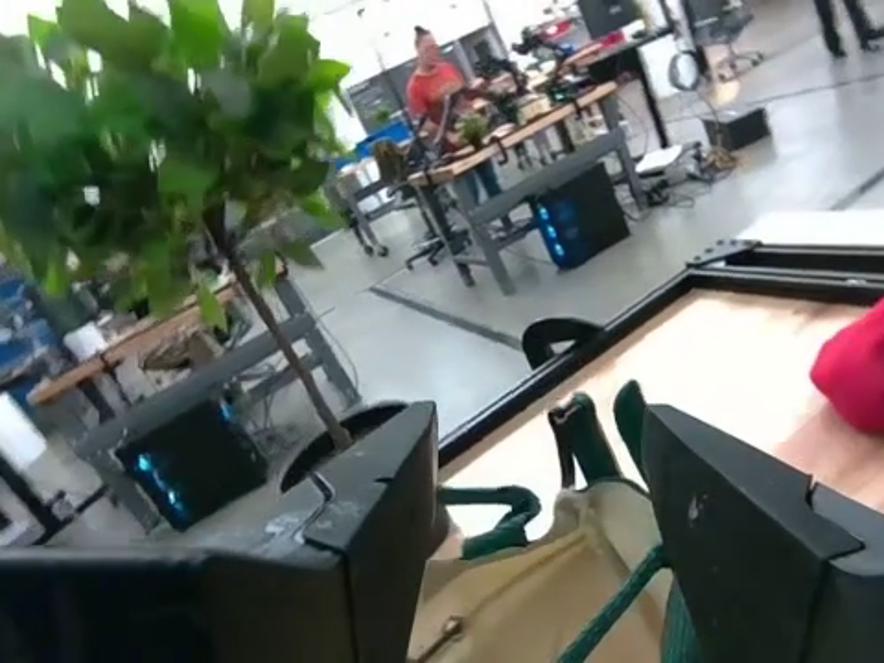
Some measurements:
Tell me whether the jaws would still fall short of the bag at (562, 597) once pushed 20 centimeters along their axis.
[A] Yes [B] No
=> [B]
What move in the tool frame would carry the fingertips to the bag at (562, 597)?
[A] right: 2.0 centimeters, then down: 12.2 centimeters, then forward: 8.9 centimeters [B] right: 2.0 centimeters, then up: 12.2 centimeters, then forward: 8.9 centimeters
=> [A]
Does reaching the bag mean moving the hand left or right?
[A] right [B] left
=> [A]
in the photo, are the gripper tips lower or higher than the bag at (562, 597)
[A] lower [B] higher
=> [B]
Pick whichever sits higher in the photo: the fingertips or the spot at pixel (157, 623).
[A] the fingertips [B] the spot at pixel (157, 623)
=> [A]
